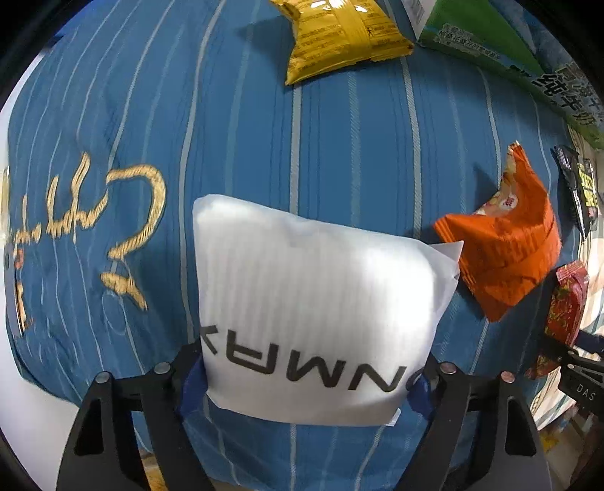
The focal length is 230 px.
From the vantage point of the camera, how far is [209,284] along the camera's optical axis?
0.07m

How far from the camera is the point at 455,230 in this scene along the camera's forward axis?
85 millimetres

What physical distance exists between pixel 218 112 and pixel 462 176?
0.12m

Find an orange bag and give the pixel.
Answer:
[506, 249]

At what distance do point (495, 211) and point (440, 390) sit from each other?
3.29 inches

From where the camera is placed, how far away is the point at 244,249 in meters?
0.07

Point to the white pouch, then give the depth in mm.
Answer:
(321, 302), 64 mm

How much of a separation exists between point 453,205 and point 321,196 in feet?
0.20

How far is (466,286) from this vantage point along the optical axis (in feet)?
0.30

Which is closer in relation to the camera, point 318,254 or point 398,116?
point 318,254

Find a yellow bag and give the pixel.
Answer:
(339, 34)

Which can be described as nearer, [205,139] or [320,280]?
[320,280]

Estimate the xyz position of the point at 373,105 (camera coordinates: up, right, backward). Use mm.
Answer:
(67, 32, -86)

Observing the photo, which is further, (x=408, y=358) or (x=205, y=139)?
(x=205, y=139)

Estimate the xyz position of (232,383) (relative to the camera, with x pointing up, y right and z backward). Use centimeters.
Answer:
(-4.6, -2.5, -7.0)

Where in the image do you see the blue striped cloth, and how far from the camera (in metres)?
[339,150], 0.092 metres

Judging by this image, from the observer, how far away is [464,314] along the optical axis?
0.302 feet

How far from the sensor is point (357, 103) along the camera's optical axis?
0.09 m

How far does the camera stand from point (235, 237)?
0.07 metres

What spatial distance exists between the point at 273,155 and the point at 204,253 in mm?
53

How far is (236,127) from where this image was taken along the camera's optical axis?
9.4cm
